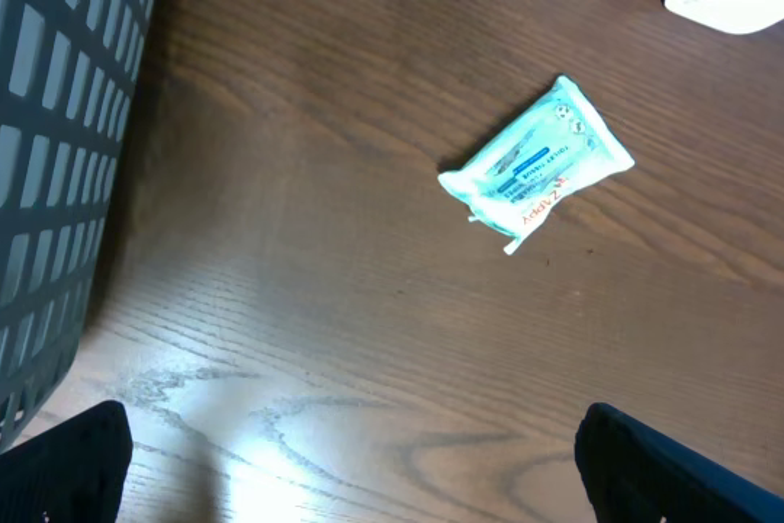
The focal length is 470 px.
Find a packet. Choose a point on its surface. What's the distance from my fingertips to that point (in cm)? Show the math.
Where the fingertips would meet: pixel (344, 429), depth ~ 9.5 cm
Packet: pixel (558, 151), depth ~ 34.1 cm
Forward = object depth - fingertip depth = 34.1 - 9.5 = 24.6 cm
Right of the fingertips ~ 15.3 cm
Down from the fingertips ~ -11.4 cm
Distance = sqrt(forward**2 + right**2 + down**2) = sqrt(24.6**2 + 15.3**2 + (-11.4)**2) = 31.1 cm
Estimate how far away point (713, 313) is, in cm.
42.1
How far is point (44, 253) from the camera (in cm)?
20.2
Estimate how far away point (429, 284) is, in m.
0.370
